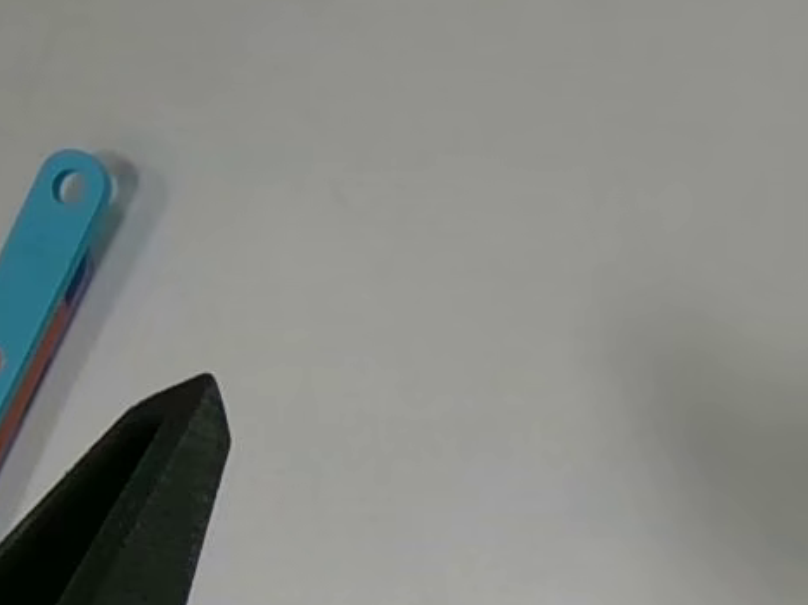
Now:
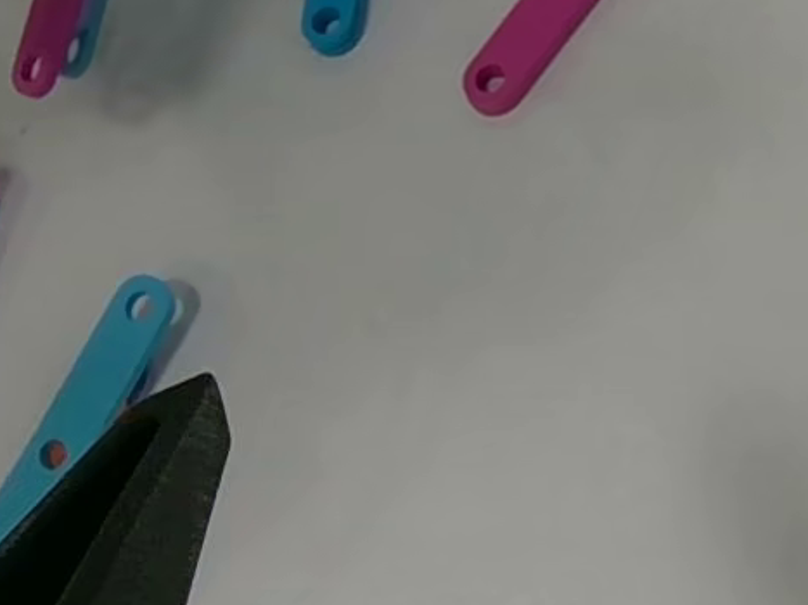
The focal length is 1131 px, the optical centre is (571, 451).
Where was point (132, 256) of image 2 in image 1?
[50, 124]
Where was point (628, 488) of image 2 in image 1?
[642, 376]
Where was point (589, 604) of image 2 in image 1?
[605, 502]
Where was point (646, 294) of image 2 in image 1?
[650, 159]
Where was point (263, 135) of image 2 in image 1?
out of view
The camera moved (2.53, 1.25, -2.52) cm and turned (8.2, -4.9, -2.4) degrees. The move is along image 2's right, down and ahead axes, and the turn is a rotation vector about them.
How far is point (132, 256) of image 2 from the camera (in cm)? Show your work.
In image 1: (50, 124)
Lens distortion: small
Corrected for the turn = (50, 124) rotated by (-8.2, 4.9, 2.4) degrees = (187, 283)
Shift in x = 187 - 132 = 55 px
Pixels from centre = 187 - 571 = -384 px
Depth = (focal length * move right - pixels from centre * move ahead) / shift = (1131 * 2.53 - (-384) * (-2.52)) / 55 = (2861.43 - 967.68) / 55 = 1893.75 / 55 = 34.4 cm
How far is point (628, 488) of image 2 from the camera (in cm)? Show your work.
In image 1: (642, 376)
Lens distortion: small
Corrected for the turn = (642, 376) rotated by (-8.2, 4.9, 2.4) degrees = (740, 543)
Shift in x = 740 - 628 = 112 px
Pixels from centre = 740 - 571 = 169 px
Depth = (focal length * move right - pixels from centre * move ahead) / shift = (1131 * 2.53 - 169 * (-2.52)) / 112 = (2861.43 - (-425.88)) / 112 = 3287.31 / 112 = 29.4 cm
